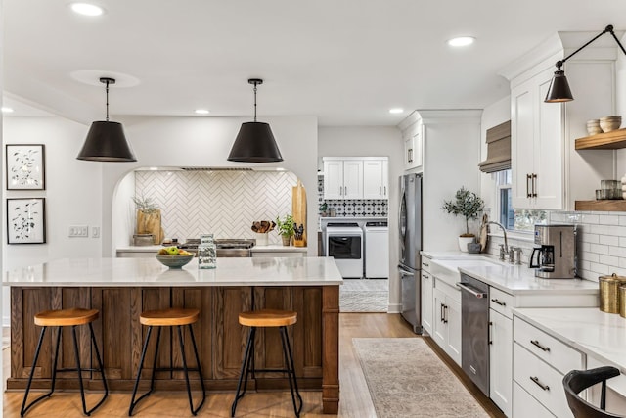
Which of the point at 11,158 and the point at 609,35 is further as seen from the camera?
the point at 11,158

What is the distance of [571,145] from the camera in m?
3.05

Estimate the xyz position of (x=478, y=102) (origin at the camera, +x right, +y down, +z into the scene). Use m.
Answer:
(1.65, -1.06, 4.99)

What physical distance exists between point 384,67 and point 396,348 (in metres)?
2.76

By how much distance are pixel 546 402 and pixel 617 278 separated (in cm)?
80

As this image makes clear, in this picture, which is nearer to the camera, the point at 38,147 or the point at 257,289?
the point at 257,289

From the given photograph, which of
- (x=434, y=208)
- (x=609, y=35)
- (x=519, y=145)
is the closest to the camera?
(x=609, y=35)

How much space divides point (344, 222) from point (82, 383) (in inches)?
237

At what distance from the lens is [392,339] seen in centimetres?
531

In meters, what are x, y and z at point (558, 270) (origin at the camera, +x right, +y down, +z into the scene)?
(1.64, 0.41, 3.34)

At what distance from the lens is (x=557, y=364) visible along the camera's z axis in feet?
7.92

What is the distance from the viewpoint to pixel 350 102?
4.94 meters

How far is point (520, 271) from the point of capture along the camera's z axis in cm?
376

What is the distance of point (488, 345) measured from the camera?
3.42 m

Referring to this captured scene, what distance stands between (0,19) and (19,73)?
3514mm

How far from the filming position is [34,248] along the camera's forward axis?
5.71 meters

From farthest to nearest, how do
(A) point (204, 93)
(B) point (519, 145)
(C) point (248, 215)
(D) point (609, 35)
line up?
(C) point (248, 215), (A) point (204, 93), (B) point (519, 145), (D) point (609, 35)

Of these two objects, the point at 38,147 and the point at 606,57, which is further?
the point at 38,147

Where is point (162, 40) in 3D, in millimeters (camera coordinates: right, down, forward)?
(-928, -1040, 3098)

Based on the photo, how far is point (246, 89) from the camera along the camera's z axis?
173 inches

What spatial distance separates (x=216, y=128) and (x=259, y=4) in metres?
3.29

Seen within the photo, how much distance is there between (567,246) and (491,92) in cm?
177

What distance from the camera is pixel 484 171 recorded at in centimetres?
483
